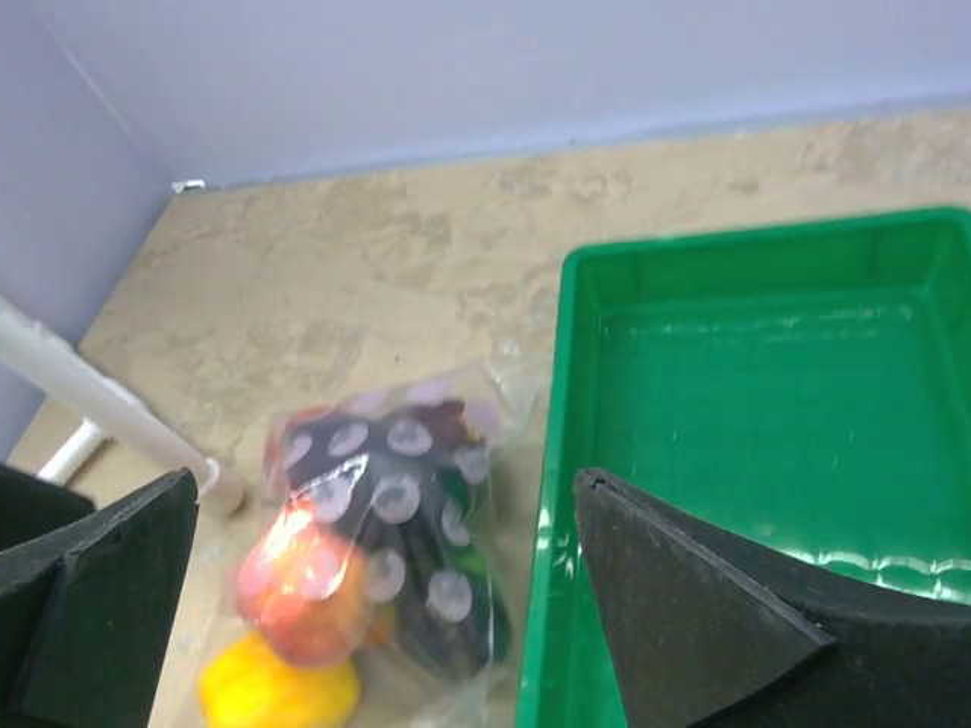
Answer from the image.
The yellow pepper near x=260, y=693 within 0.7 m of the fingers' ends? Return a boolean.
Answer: True
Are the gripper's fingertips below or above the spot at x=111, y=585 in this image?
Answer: In the image, the gripper's fingertips are above the spot at x=111, y=585.
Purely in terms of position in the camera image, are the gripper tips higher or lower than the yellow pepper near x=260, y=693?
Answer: The gripper tips are higher in the camera image.
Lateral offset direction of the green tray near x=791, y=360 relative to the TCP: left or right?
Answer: Right, as far as I can tell.
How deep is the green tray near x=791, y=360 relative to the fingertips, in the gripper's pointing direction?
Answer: Approx. 22.5 cm.
